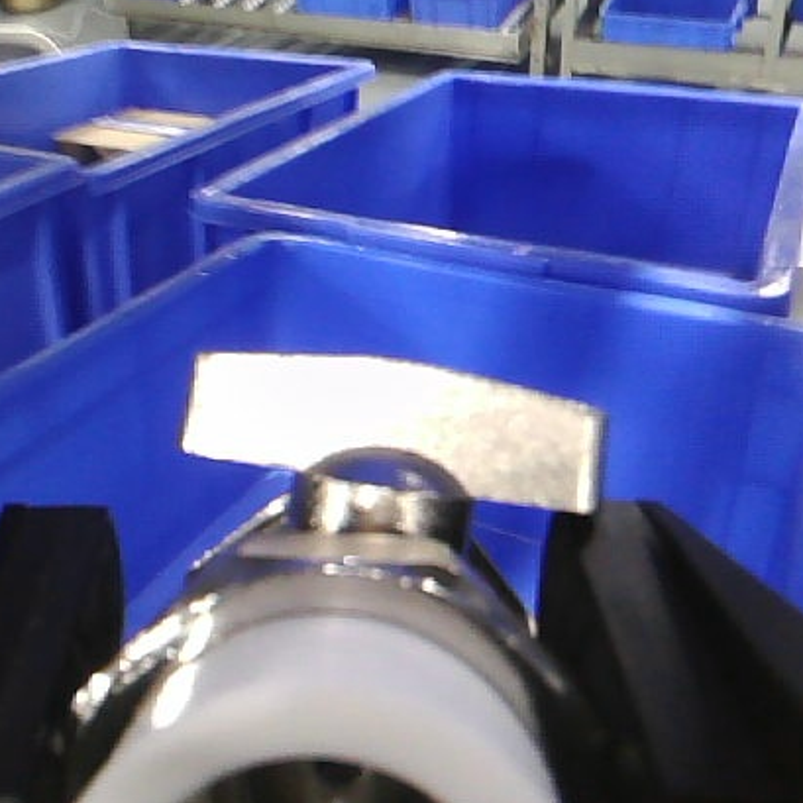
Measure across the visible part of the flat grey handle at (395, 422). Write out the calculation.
Physical span ≈ 5.0 cm
Endpoints: (190, 391), (600, 454)
Apparent span = √((600 - 190)² + (454 - 391)²) = 415 px
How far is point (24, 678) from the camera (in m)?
0.085
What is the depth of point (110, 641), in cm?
11.1
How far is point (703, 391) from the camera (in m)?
0.482
